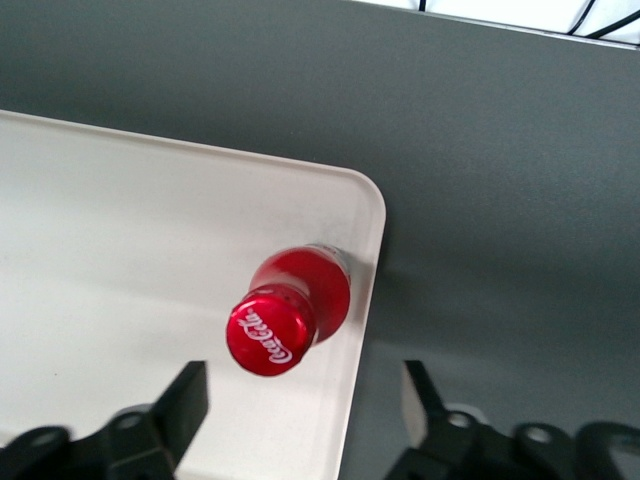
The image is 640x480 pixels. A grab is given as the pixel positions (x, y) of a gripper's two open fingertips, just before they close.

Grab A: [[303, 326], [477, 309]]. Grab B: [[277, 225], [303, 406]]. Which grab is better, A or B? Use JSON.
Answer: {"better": "B", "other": "finger_hits_object"}

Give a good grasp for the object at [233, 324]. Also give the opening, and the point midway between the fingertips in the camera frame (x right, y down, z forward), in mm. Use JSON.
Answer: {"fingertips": [[231, 278], [333, 354]], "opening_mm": 51, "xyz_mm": [-17, 30, 154]}

